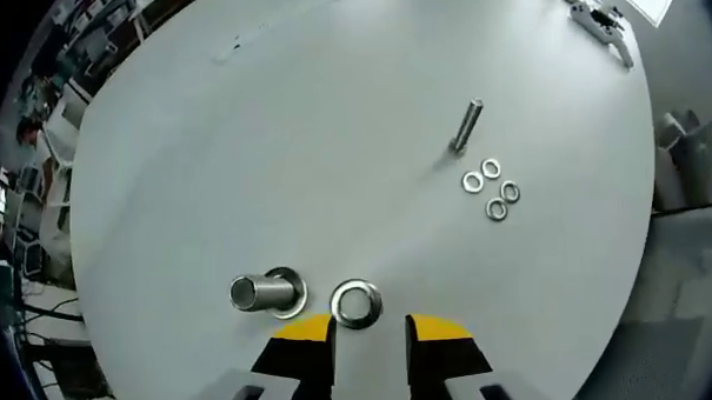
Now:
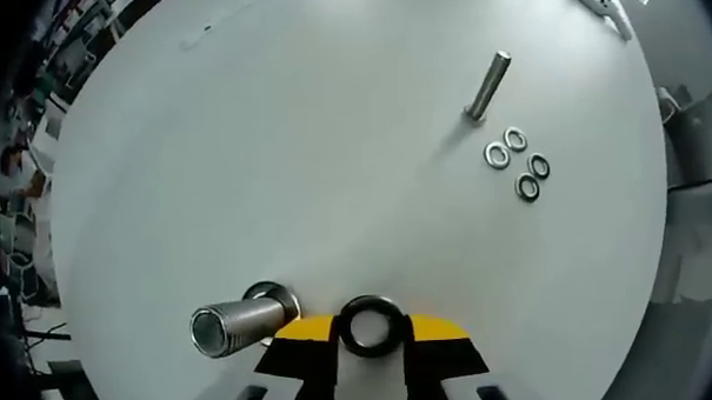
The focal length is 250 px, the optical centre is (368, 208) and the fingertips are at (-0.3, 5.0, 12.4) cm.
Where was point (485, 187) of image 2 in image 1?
[460, 208]
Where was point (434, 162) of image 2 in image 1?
[421, 183]
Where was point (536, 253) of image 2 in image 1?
[501, 265]
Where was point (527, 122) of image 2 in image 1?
[506, 154]
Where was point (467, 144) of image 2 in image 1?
[449, 171]
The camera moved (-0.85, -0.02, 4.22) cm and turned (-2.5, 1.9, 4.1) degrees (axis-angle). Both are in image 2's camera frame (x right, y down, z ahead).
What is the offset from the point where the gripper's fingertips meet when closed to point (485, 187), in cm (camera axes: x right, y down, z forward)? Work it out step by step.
Match in image 1: (460, 208)
Lens distortion: too large to triangulate
Estimated depth ≈ 14.2 cm
Right of the camera ≈ 7.2 cm
Down from the camera ≈ -1.3 cm
From the fingertips = (right, down, depth) - fingertips = (7.2, -1.3, 14.2) - (-0.3, 5.0, 12.4) = (7.5, -6.3, 1.8) cm
Is that point where the fingertips would close? no
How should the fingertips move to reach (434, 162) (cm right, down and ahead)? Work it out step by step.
Match in image 1: (421, 183)
Lens distortion: too large to triangulate
Estimated depth ≈ 14.7 cm
Right of the camera ≈ 4.1 cm
Down from the camera ≈ -2.8 cm
From the fingertips = (right, down, depth) - fingertips = (4.1, -2.8, 14.7) - (-0.3, 5.0, 12.4) = (4.4, -7.8, 2.3) cm
Is that point where the fingertips would close? no
